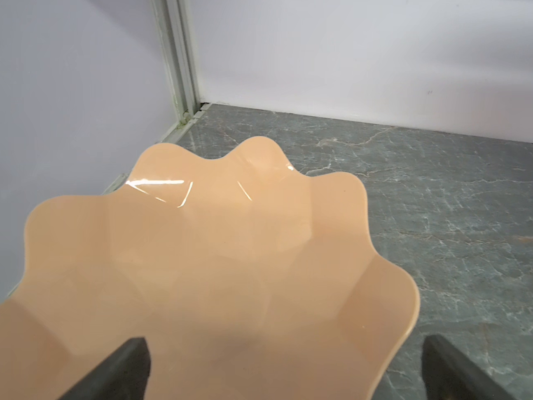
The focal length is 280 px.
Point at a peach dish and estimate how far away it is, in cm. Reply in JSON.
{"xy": [221, 252], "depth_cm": 24.6}
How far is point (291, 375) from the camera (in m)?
0.171
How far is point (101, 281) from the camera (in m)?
0.203
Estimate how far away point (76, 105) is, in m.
0.311
